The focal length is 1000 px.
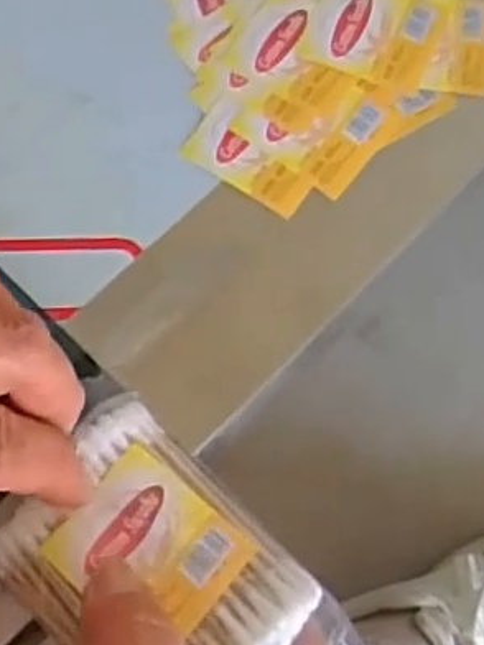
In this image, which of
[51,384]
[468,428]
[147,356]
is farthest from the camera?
[468,428]

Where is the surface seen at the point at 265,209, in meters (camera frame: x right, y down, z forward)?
(0.008, -0.036, 0.321)

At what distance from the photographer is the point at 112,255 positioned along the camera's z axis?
12.31 inches

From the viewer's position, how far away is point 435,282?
0.778m

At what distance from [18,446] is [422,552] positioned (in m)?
0.577

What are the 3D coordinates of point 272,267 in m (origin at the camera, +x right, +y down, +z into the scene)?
(0.009, -0.018, 0.313)

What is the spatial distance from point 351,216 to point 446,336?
0.470m

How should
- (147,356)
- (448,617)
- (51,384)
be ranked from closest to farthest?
1. (51,384)
2. (147,356)
3. (448,617)

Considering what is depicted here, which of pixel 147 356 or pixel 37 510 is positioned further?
pixel 147 356

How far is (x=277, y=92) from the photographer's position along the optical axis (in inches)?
13.03

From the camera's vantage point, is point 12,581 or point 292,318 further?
point 292,318

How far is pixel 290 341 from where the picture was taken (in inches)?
12.01

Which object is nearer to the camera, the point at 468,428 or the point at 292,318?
the point at 292,318

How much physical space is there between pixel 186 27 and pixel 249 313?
0.108 metres

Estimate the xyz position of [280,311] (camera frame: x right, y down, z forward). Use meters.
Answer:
(0.012, -0.004, 0.307)

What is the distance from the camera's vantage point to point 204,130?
32.6 cm

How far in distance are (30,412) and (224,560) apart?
0.063 meters

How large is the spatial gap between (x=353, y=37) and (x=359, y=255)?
0.080 metres

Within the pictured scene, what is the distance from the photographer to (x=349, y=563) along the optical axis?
30.55 inches

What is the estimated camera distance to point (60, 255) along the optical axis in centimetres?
31.2

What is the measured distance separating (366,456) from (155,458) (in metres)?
0.513

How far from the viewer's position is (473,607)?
0.634 meters

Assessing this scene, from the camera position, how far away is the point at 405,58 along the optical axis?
1.100 ft
